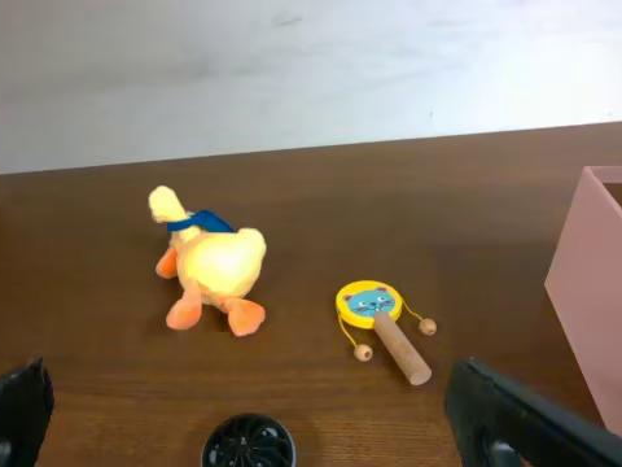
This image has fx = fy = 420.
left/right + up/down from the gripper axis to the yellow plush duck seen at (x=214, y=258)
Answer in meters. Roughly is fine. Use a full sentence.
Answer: To line the gripper up with the yellow plush duck seen at (x=214, y=258) in its own frame, it should move 0.03m to the left and 0.09m down.
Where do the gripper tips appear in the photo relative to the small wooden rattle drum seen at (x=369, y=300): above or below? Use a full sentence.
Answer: The gripper tips appear below the small wooden rattle drum seen at (x=369, y=300) in the photo.
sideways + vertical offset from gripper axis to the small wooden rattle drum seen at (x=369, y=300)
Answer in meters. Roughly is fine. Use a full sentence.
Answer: The sideways and vertical offset from the gripper's axis to the small wooden rattle drum seen at (x=369, y=300) is 0.09m to the right and 0.12m down.
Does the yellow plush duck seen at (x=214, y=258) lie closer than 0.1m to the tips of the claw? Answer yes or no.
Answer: No
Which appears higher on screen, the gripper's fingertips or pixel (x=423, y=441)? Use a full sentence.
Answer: The gripper's fingertips are higher in the image.
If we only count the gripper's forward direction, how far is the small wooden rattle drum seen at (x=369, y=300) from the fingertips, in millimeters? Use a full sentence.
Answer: In the pointing direction, the distance still to close between the jaws and the small wooden rattle drum seen at (x=369, y=300) is 202mm.
